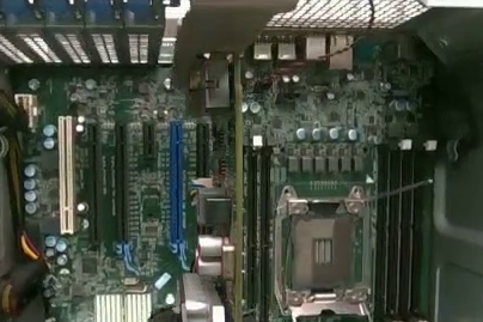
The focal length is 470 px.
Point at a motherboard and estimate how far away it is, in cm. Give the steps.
Position in the image: (122, 152)
Endpoints: (24, 204), (430, 210)
Span in pixels = sqrt((430 - 24)^2 + (210 - 204)^2) = 406 px
Actual span ≈ 31.9 cm
Depth = focal length * actual span / span in pixels = 470 * 31.9 / 406 = 36.9 cm
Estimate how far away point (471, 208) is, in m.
0.340
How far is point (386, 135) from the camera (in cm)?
37.1
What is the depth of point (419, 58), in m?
0.365
